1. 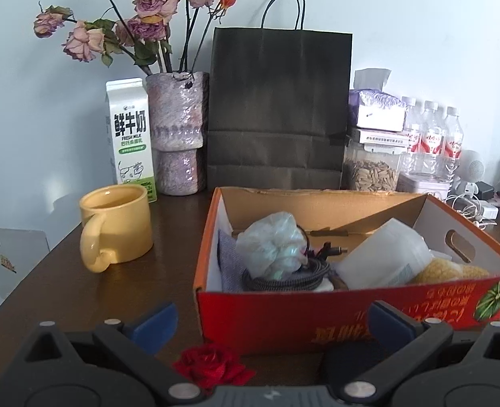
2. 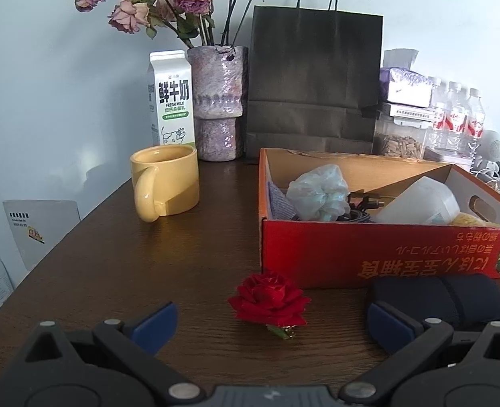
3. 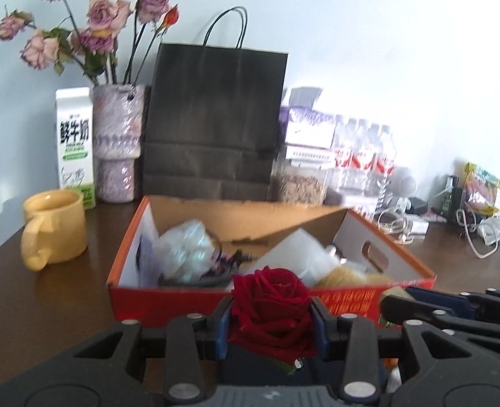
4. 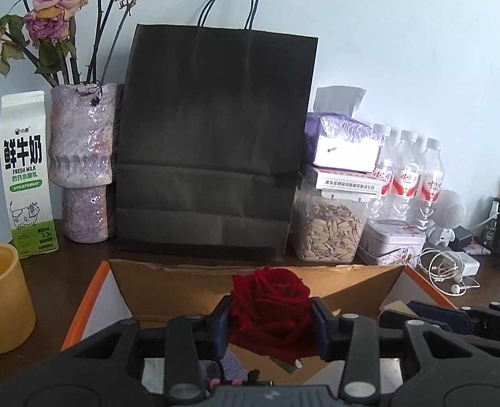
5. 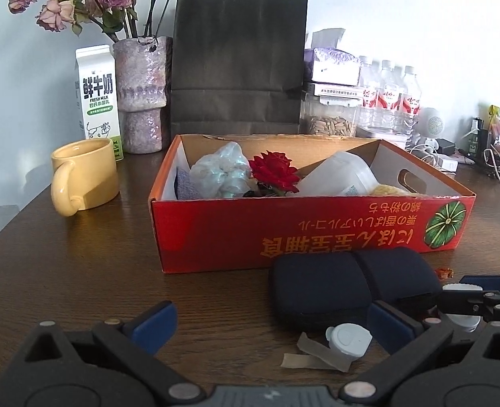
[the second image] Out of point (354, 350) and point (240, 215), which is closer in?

point (354, 350)

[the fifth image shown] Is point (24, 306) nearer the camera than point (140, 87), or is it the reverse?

point (24, 306)

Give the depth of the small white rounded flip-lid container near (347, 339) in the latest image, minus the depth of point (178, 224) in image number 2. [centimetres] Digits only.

-20.3

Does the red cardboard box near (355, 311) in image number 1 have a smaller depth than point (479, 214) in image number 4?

yes

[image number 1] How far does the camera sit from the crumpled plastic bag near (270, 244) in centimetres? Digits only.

26.2

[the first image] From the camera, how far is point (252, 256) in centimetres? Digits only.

26.3

